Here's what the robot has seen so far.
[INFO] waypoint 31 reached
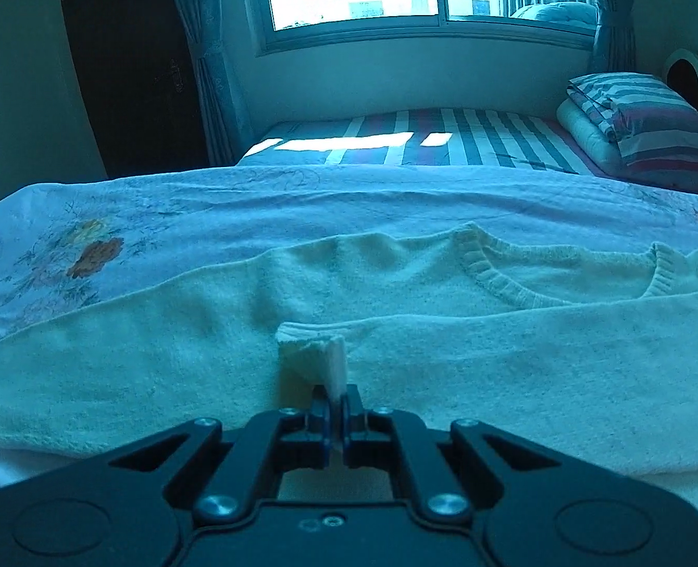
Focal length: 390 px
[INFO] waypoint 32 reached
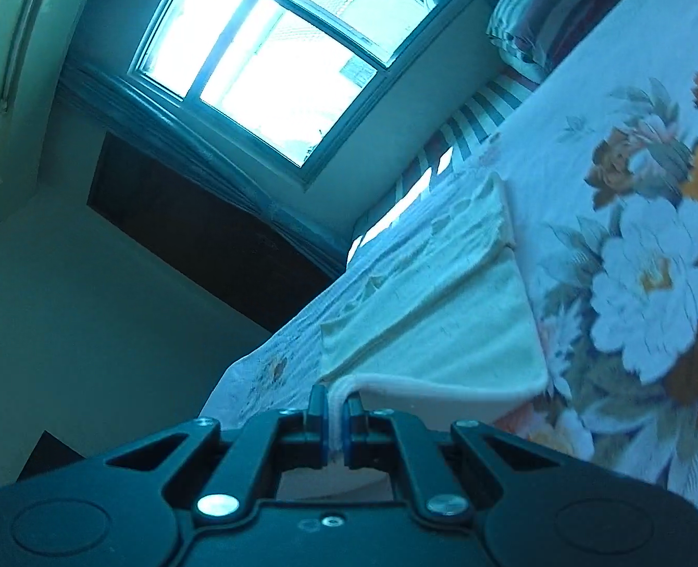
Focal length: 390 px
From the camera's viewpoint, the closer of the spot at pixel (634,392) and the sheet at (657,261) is the spot at pixel (634,392).
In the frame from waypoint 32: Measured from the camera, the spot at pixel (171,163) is 2.17 m away.
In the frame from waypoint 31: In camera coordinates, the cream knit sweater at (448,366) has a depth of 0.17 m.
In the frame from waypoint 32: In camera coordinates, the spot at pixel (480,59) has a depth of 1.72 m.
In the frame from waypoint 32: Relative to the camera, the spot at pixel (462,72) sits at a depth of 1.79 m.
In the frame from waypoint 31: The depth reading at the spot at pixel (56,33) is 1.48 m.
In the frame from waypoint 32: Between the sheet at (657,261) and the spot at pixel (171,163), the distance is 2.47 m.
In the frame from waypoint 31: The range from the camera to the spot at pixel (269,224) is 0.31 m.
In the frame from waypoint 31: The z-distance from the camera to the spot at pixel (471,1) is 2.18 m.
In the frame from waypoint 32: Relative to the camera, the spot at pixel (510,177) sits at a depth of 0.49 m.
